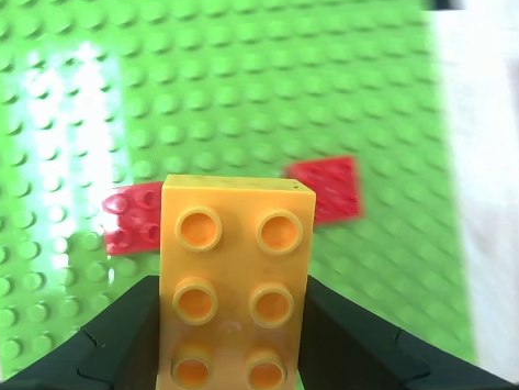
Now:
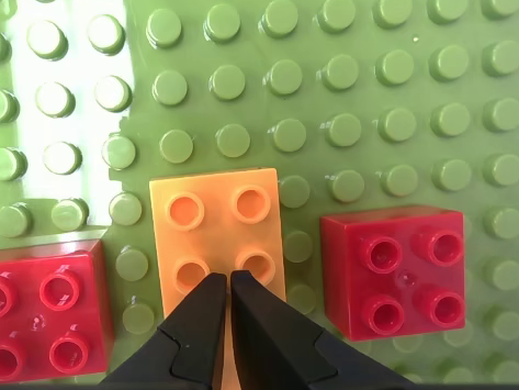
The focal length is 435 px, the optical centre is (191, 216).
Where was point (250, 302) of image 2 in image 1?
on the gripper
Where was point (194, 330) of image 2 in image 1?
on the gripper
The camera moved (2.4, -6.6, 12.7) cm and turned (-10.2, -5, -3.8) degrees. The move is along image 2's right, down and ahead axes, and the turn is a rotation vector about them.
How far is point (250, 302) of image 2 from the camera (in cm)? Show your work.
In image 1: it moves with the camera, so can't triangulate
Estimated depth ≈ 8.8 cm
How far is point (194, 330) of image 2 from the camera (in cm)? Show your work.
In image 1: it moves with the camera, so can't triangulate
Estimated depth ≈ 7.4 cm
